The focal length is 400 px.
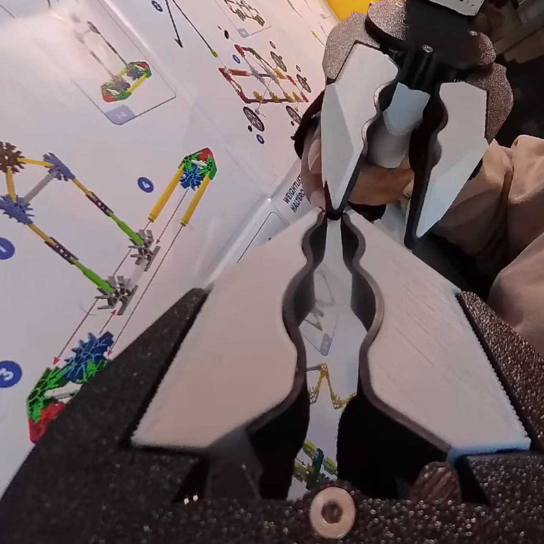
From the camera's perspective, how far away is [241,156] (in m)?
0.24

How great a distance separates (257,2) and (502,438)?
1.253 ft

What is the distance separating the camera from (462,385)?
0.07m

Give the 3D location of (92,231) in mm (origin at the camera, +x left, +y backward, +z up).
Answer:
(60, -154, 15)

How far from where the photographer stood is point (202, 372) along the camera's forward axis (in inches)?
3.16

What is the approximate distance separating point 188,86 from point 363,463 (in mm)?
214

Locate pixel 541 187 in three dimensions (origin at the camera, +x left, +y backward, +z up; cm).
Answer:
(-24.0, -31.7, 7.5)

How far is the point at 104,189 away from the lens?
164mm

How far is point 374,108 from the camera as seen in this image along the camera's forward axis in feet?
0.54

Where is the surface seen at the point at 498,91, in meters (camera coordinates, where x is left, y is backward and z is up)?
(-0.116, -0.184, 0.092)

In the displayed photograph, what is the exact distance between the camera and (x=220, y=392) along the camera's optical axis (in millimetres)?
76

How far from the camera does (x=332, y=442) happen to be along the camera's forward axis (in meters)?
0.20

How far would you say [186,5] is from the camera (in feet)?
0.84

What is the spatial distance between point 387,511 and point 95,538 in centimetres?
3.8

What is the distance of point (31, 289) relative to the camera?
0.439 feet

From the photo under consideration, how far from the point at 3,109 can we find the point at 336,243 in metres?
0.19
